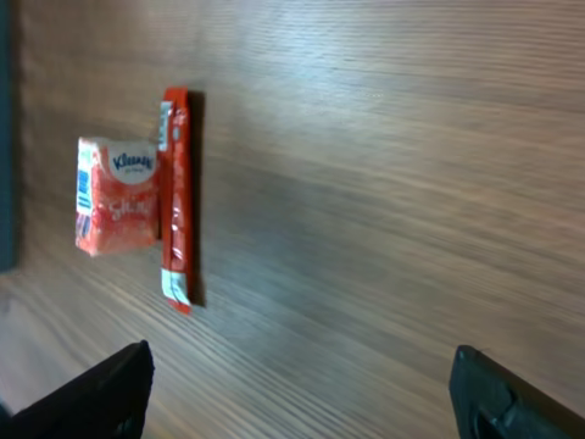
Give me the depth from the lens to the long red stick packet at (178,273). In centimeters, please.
about 27.4 cm

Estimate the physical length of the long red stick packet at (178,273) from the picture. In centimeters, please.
about 15.4 cm

